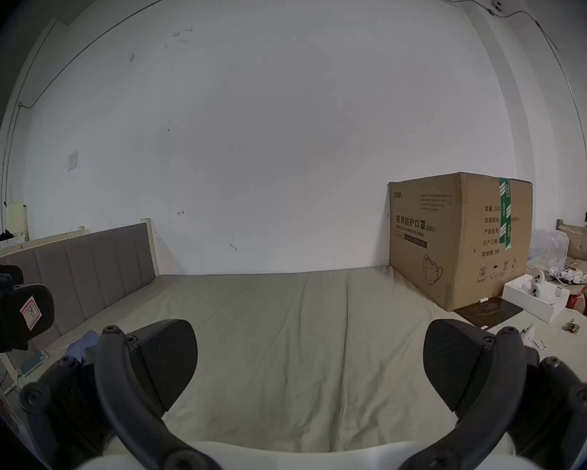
Operator: Which of the two, the spot at (407,81) or the spot at (357,352), is further from the camera?
Robot: spot at (407,81)
Operator: Where along the depth axis is the spot at (346,235), counting from the camera in m?
Robot: 1.136
Operator: Are the camera and the spot at (141,221) separated by more than 2m? True or false?
Robot: False.
Operator: Which is further off, the spot at (306,114) or the spot at (326,367)?
Robot: spot at (306,114)
Operator: For this image, determine the depth of the spot at (390,281). Answer in m.
Robot: 0.900
